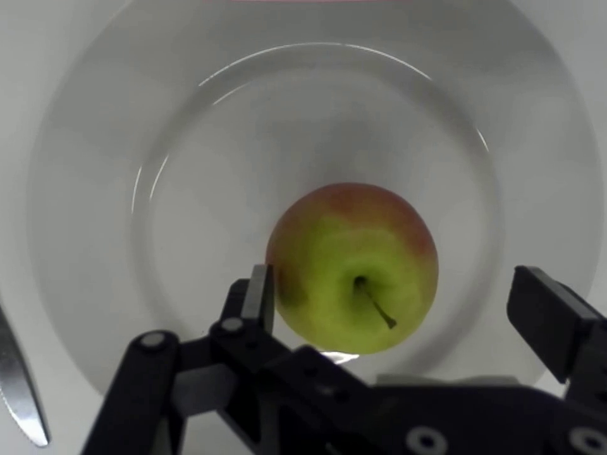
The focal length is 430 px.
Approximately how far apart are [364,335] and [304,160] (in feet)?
0.29

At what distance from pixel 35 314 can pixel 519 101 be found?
0.843ft

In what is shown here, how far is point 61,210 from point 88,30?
0.08m

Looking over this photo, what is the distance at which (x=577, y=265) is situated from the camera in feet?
0.67

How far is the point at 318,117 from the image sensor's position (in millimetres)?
198

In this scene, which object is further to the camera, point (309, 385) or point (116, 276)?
point (116, 276)

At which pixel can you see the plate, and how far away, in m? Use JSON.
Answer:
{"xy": [84, 190], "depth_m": 0.191}

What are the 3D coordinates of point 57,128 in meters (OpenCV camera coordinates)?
(-0.102, -0.041, 0.180)

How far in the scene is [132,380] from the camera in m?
0.09

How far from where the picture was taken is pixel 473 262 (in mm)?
218

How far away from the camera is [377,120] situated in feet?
0.65

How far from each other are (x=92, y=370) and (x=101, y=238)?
65mm

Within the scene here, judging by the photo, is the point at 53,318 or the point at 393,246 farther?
the point at 53,318

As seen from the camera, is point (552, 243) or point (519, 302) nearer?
point (519, 302)

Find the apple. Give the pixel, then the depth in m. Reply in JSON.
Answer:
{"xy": [361, 265], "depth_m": 0.147}

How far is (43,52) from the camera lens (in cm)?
19.3

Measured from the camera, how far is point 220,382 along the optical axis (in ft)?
0.36

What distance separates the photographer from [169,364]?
98 mm

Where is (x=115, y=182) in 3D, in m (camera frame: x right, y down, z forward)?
(-0.084, -0.020, 0.194)
